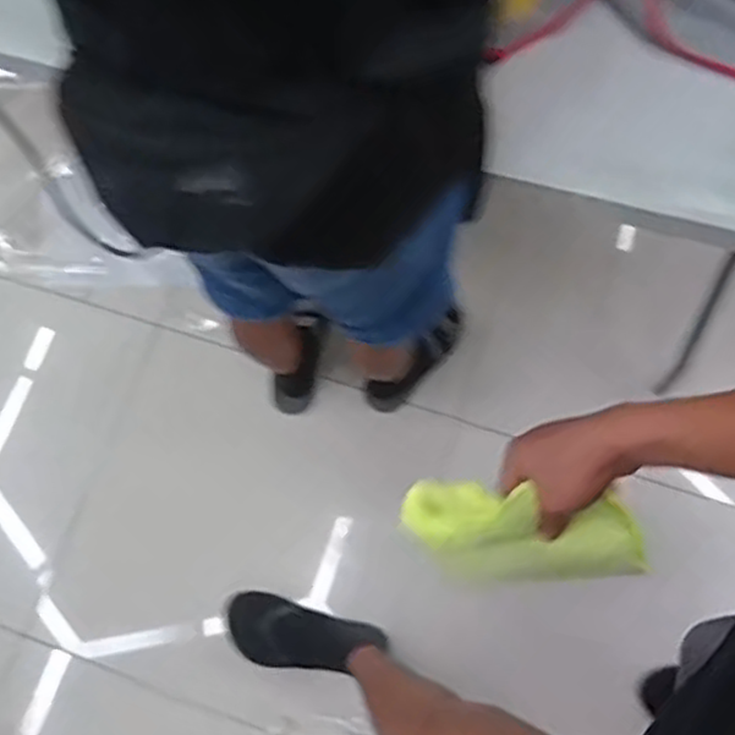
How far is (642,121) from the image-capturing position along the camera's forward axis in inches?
33.21

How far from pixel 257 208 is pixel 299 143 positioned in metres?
0.057

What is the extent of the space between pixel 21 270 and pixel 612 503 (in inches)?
53.56

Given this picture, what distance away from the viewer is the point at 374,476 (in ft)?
5.234

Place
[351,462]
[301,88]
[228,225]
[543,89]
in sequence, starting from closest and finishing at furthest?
[301,88] < [228,225] < [543,89] < [351,462]

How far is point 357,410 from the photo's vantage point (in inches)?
59.66

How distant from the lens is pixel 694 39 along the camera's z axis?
861 mm

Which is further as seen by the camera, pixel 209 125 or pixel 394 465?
pixel 394 465

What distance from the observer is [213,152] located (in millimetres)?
577

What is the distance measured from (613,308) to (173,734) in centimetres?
103.3

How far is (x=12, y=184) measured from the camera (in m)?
1.631

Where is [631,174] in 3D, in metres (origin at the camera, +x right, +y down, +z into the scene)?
(0.269, -0.199, 0.834)

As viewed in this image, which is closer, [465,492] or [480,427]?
[465,492]

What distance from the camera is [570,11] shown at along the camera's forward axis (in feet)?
2.819

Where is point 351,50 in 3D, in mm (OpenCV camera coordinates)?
(-12, -217, 544)

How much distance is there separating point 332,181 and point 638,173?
1.295 ft

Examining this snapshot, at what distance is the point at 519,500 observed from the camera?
25.26 inches

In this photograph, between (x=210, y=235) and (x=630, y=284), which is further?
(x=630, y=284)

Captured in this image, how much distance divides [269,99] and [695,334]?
3.577 feet

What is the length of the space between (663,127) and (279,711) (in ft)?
3.461

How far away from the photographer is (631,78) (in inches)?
33.79

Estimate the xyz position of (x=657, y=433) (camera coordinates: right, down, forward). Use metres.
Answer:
(0.186, 0.042, 0.533)

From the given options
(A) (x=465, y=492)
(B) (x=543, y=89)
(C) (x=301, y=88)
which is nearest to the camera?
(C) (x=301, y=88)
